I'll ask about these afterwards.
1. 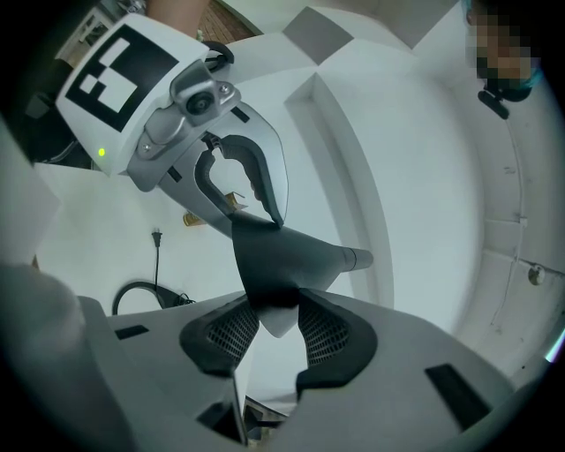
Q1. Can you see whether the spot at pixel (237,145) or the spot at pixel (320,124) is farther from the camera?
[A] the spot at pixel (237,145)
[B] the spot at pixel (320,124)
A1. [B]

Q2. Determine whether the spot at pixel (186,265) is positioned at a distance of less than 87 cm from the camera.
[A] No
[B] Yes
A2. [B]

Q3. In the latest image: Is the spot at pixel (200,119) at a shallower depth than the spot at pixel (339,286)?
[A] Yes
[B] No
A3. [A]

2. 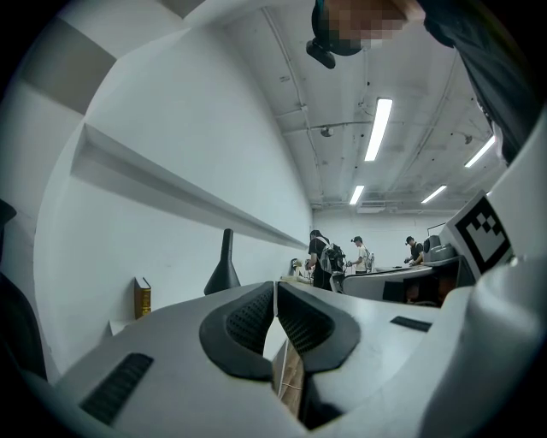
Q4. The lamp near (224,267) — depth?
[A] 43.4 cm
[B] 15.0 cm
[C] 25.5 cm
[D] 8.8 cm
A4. [A]

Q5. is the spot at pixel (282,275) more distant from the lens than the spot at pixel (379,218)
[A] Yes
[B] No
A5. [B]

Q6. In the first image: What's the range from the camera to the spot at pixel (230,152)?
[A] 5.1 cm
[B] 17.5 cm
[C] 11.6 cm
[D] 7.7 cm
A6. [C]

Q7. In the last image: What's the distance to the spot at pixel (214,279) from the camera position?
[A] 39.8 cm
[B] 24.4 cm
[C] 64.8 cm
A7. [A]

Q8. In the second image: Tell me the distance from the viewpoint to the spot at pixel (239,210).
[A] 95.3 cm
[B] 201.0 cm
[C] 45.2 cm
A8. [A]

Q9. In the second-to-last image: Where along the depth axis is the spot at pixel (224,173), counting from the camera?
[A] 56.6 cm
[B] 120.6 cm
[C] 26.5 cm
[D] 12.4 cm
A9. [A]

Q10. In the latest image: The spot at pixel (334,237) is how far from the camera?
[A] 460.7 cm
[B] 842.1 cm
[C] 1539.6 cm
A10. [A]

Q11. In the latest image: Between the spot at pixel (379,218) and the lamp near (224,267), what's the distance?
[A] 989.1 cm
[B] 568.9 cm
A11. [B]

